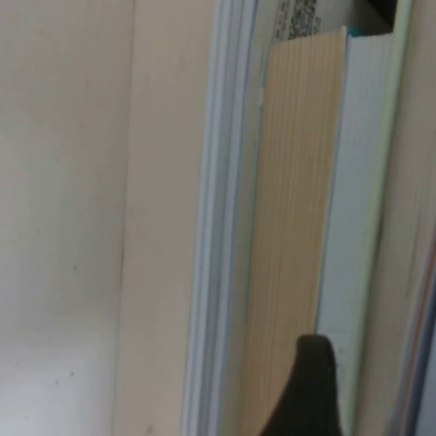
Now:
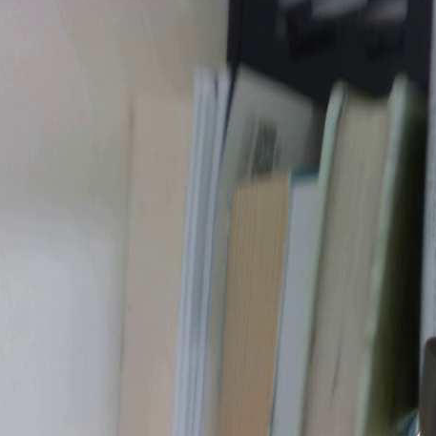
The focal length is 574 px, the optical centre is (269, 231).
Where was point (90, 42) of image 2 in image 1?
out of view
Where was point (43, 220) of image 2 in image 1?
[14, 72]
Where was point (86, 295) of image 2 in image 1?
[72, 186]
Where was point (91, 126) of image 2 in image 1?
out of view
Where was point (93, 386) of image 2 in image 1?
[83, 306]
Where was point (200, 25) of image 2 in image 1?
out of view
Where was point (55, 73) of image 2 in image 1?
out of view
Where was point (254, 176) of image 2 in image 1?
[291, 34]
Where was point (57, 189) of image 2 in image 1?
[33, 34]
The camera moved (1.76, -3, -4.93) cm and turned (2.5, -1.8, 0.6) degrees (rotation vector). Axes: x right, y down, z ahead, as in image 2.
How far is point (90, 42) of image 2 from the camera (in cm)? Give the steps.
Same point in image 1: out of view, so can't triangulate
Depth by eye: about 21.8 cm
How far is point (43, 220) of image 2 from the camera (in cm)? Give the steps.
Same point in image 1: (14, 72)
Lens distortion: small
Without the rotation = (14, 72) rotated by (-2.5, 1.8, -0.6) degrees = (36, 103)
Parallax in y = 103 - 220 = -117 px
Pixels from centre = 103 - 231 = -128 px
Depth = (focal length * move down - pixels from centre * move ahead) / parallax = (574 * (-3) - (-128) * (-4.93)) / (-117) = (-1722 - 631.04) / (-117) = -2353.04 / (-117) = 20.1 cm
